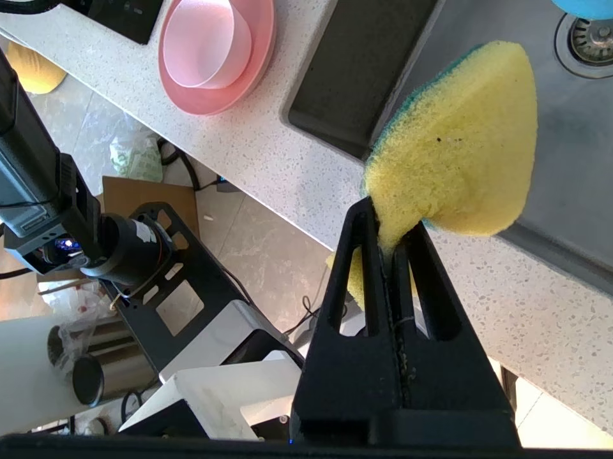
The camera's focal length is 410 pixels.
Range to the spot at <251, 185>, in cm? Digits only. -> 53.5
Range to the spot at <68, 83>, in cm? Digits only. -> 248.1
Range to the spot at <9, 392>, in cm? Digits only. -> 169.6
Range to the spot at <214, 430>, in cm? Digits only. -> 28.0
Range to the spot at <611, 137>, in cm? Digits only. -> 49.9
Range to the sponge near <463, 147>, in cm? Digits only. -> 10.7
